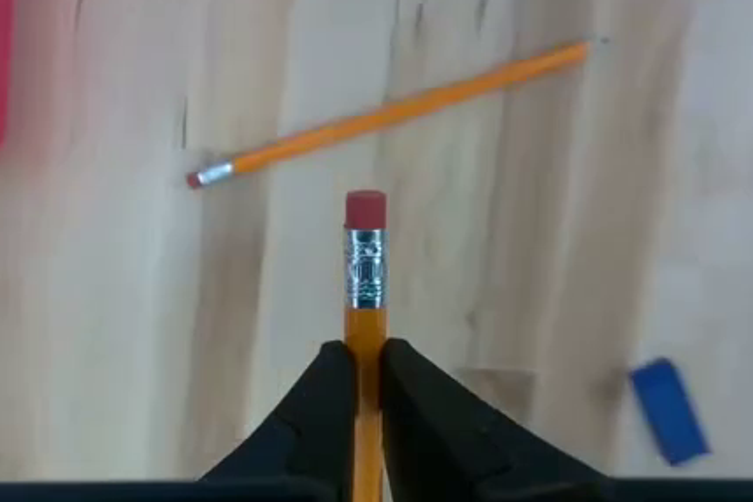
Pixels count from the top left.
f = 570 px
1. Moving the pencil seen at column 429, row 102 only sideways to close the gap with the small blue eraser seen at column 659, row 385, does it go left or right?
right
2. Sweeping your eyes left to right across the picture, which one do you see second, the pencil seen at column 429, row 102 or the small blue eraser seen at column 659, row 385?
the small blue eraser
